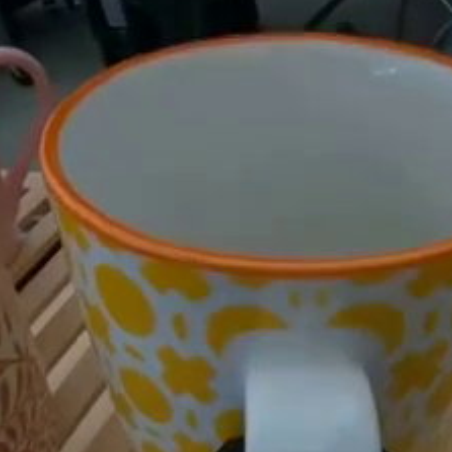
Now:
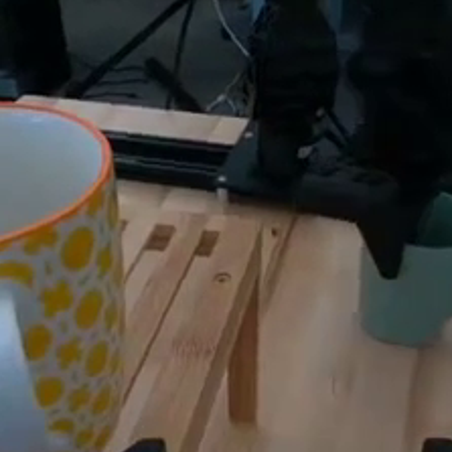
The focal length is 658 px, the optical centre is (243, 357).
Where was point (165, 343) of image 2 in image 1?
hidden
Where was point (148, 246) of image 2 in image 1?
hidden
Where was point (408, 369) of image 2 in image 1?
out of view
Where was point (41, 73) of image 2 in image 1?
hidden
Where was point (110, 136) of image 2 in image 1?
hidden
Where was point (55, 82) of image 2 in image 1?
hidden
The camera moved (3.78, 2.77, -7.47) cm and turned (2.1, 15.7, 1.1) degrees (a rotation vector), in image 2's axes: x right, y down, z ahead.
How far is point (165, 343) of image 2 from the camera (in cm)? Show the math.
Match in image 1: hidden, so can't triangulate
Depth ≈ 28.5 cm
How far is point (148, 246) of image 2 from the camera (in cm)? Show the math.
Match in image 1: hidden, so can't triangulate
Depth ≈ 34.0 cm
